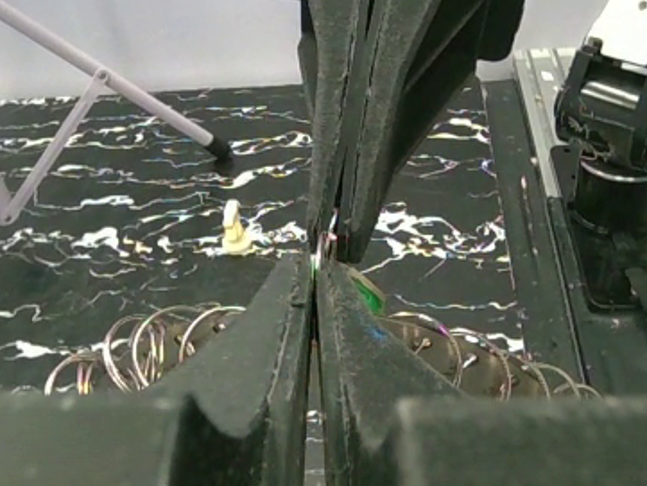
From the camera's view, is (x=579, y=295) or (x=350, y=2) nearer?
(x=350, y=2)

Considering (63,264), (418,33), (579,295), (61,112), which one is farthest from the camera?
(61,112)

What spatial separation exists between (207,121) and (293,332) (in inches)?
26.40

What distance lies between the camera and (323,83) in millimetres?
148

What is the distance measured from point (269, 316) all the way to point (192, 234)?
511 millimetres

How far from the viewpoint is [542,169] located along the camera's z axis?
24.75 inches

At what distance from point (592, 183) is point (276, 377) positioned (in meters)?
0.490

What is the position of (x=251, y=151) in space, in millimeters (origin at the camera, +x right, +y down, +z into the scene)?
(-71, -91, 695)

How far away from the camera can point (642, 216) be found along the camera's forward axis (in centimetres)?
52.8

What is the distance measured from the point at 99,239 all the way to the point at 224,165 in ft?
0.456

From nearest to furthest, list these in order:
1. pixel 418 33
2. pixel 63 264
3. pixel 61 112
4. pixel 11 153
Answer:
pixel 418 33
pixel 63 264
pixel 11 153
pixel 61 112

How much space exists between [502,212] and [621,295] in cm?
12.4

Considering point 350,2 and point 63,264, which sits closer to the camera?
point 350,2

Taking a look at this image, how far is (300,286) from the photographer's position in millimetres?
127

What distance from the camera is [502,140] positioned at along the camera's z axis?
0.669m

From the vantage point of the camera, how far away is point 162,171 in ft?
2.254

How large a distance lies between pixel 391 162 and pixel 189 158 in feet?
1.852

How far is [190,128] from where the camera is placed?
0.653 metres

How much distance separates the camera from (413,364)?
0.090 m

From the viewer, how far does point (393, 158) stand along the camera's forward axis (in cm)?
16.2

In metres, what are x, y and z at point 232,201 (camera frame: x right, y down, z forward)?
(-0.076, -0.035, 0.585)

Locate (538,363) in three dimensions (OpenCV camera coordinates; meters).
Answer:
(0.143, 0.079, 0.473)

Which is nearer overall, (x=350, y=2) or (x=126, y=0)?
(x=350, y=2)
